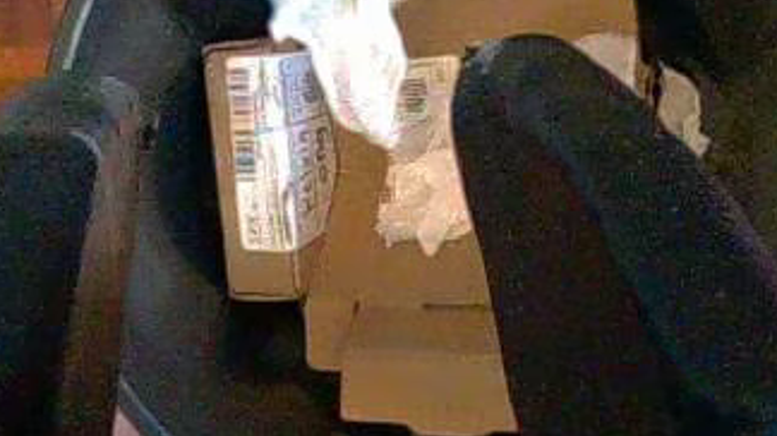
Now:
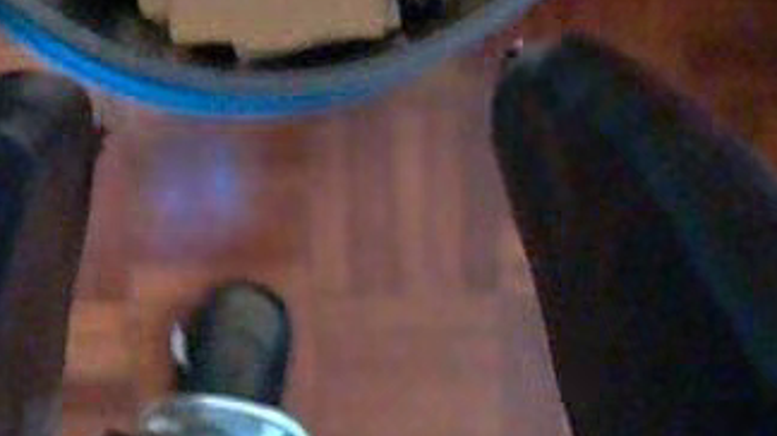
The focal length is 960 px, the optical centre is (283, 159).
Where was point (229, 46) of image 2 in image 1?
[405, 428]
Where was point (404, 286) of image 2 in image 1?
out of view
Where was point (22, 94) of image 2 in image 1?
on the gripper
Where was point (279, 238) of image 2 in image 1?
out of view
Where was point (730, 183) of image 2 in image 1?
on the gripper
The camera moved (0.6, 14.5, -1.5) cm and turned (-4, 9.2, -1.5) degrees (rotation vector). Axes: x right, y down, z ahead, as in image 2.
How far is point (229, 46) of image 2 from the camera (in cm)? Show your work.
Same point in image 1: (405, 428)
Lens distortion: small
Without the rotation = (405, 428) rotated by (4, -9.2, 1.5) degrees = (243, 356)
Shift in y = 356 - 46 = 310 px
Pixels from centre = 356 - 159 = 197 px
Depth = (focal length × move down - pixels from centre × move ahead) / shift = (960 × 14.5 - 197 × (-1.5)) / 310 = (13920 - (-295.5)) / 310 = 14215.5 / 310 = 45.9 cm
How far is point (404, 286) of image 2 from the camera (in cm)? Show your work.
Same point in image 1: out of view, so can't triangulate
Estimated depth ≈ 65.8 cm
